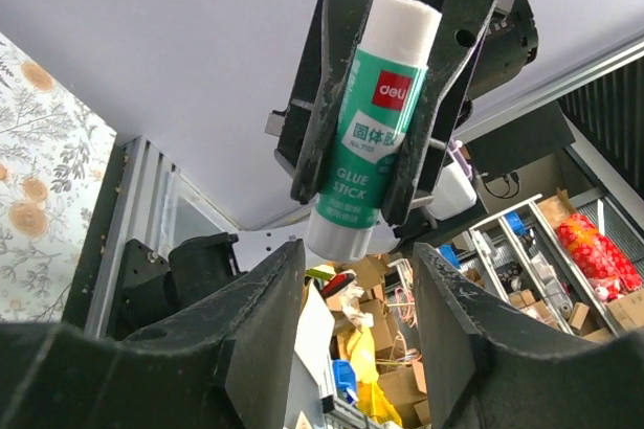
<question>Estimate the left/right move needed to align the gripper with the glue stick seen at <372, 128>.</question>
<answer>Around 0.5 centimeters right.</answer>
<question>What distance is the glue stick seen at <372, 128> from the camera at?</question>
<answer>11.8 centimeters, roughly.</answer>
